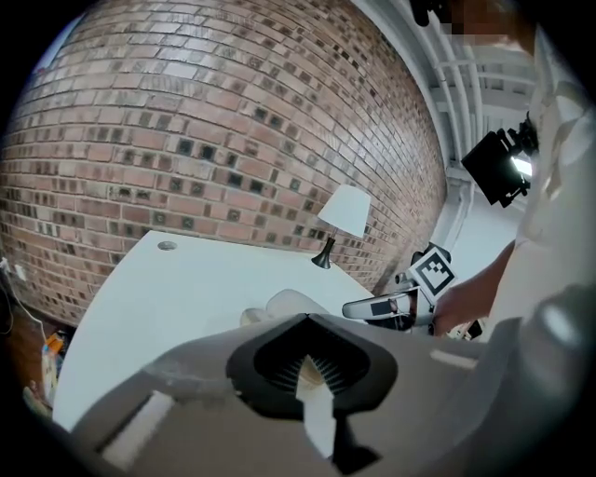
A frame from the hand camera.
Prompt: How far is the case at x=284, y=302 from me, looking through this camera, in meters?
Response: 0.266

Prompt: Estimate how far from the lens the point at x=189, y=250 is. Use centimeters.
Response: 35.5

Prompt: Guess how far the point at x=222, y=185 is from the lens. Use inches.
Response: 16.4

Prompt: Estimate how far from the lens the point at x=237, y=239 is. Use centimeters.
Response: 51.8

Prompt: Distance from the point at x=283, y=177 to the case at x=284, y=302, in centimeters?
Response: 43.5

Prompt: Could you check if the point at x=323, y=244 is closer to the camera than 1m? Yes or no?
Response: Yes.

